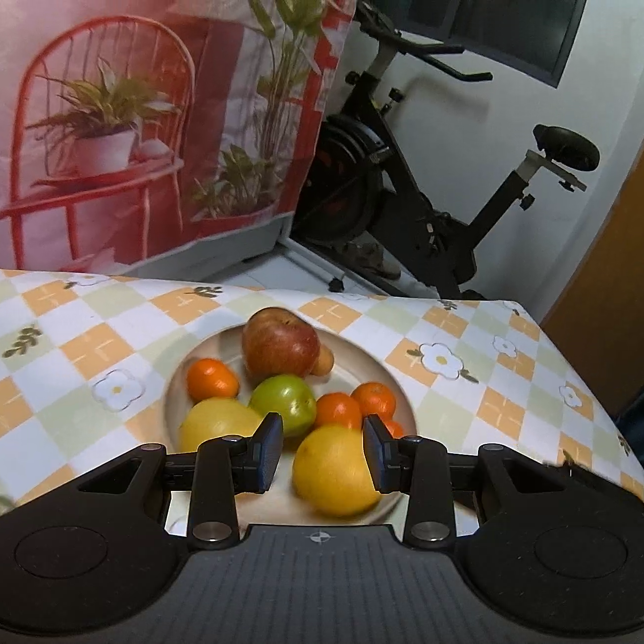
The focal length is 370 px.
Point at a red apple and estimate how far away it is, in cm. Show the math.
Position in the image: (279, 347)
Endpoints: (242, 350), (318, 337)
Size in pixels = √((318 − 242)² + (350 − 337)²) = 77 px
True size ≈ 6.0 cm
Depth = focal length × true size ÷ size in pixels = 370 × 6.0 ÷ 77 = 28.8 cm
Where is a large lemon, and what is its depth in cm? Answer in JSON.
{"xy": [335, 472], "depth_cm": 21.2}
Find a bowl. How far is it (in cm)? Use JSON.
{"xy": [382, 374], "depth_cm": 32.3}
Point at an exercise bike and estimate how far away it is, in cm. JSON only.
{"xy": [423, 203], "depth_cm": 91.9}
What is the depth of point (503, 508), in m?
0.061
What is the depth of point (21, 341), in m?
0.265
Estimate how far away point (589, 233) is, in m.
1.004
